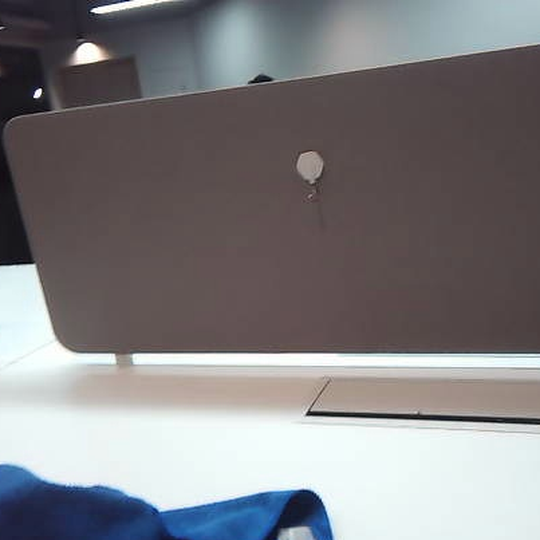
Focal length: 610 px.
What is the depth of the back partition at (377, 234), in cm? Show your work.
Actual span ≈ 31.8 cm
Edges: (377, 70), (377, 351)
Apparent span = 351 − 70 = 281 px
Distance from the camera = focal length × actual span ÷ apparent span = 610 × 31.8 ÷ 281 = 69.0 cm
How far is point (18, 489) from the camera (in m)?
0.37
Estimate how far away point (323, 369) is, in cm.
78.0
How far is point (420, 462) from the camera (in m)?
0.54
